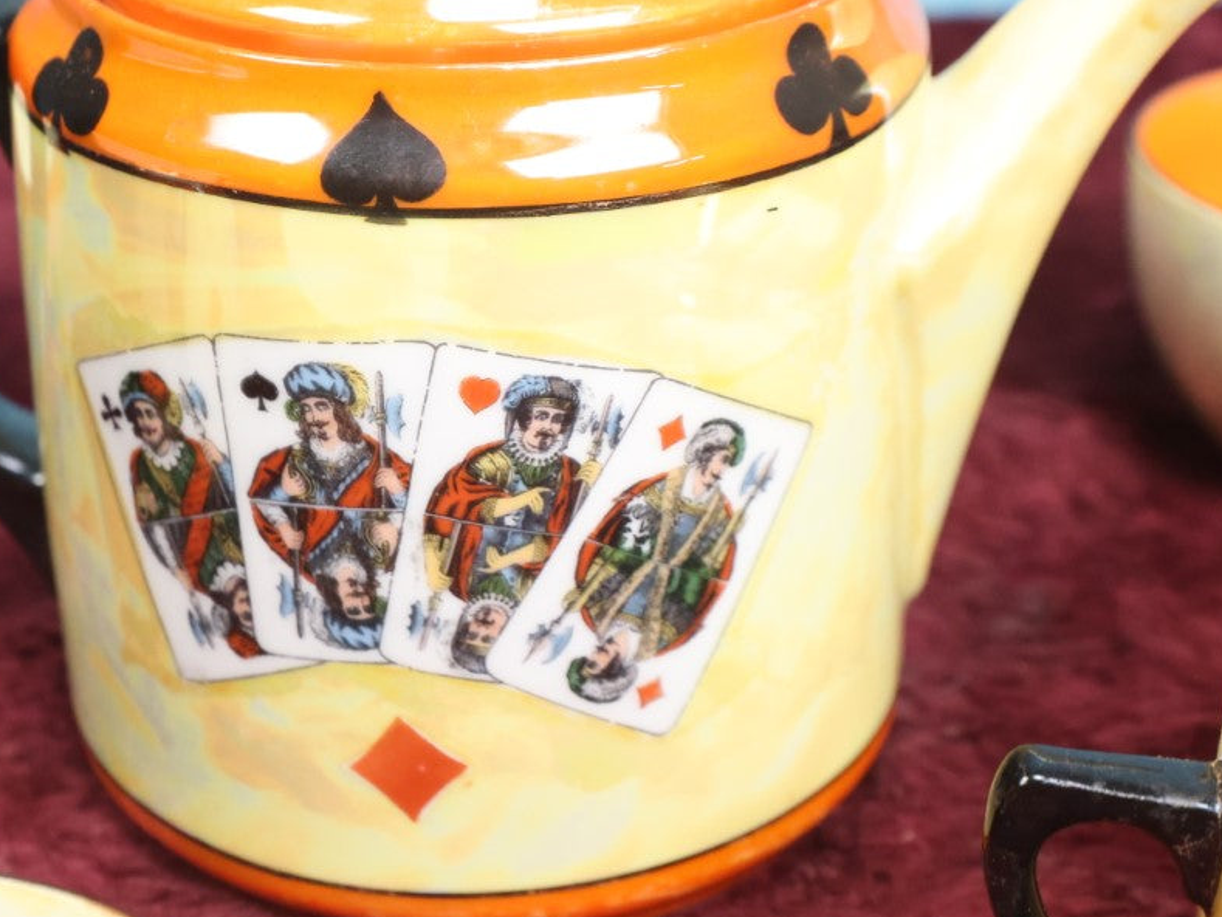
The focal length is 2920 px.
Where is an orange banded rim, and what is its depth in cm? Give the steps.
Pixel: (473, 106)
Edge pixels: (31, 112), (920, 79)
Apparent size = √((920 − 31)² + (112 − 79)²) = 890 px
Real size ≈ 11.1 cm
Distance = focal length × real size / apparent size = 2920 × 11.1 / 890 = 36.4 cm
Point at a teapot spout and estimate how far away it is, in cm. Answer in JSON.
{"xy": [1050, 127], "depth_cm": 40.0}
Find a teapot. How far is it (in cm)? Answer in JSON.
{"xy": [476, 298], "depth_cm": 35.9}
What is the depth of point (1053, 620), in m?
0.478
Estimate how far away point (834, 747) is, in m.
0.409
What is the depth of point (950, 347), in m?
0.403
